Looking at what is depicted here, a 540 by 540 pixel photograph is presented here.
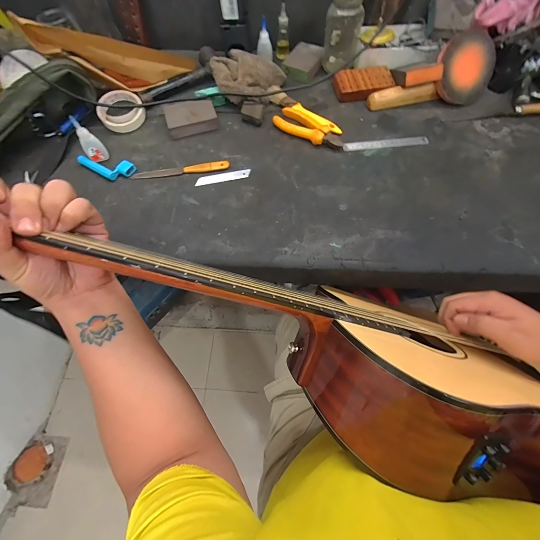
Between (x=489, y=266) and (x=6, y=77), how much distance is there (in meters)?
1.061

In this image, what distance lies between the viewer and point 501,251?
0.424 metres

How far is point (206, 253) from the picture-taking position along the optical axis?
0.440 m

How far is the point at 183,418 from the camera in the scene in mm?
312

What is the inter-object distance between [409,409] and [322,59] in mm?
720

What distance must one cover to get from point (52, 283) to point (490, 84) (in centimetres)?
86.5

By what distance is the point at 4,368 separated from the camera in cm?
79.8

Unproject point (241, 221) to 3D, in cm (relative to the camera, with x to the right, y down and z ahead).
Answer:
(-5.0, -8.6, 46.7)

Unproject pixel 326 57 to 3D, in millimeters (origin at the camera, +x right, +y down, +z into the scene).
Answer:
(129, -483, 608)

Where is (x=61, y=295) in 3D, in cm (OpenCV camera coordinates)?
(-21.1, 2.6, 27.1)

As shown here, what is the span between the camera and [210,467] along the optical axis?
304mm

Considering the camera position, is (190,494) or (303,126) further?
(303,126)

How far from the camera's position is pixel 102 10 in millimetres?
595

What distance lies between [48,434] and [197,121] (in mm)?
1237

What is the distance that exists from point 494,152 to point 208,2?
0.681 m

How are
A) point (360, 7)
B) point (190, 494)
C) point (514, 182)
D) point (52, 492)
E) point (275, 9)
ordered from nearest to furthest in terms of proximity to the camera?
point (190, 494), point (514, 182), point (360, 7), point (275, 9), point (52, 492)

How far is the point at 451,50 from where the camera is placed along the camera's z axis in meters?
0.519

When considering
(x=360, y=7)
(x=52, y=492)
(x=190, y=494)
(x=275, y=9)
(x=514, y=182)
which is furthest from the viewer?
(x=52, y=492)

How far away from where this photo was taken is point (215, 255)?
43.8cm

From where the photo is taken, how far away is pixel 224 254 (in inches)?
17.29

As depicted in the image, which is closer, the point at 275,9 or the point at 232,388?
the point at 275,9

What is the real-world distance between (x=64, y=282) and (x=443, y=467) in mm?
390

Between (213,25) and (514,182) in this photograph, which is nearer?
(514,182)
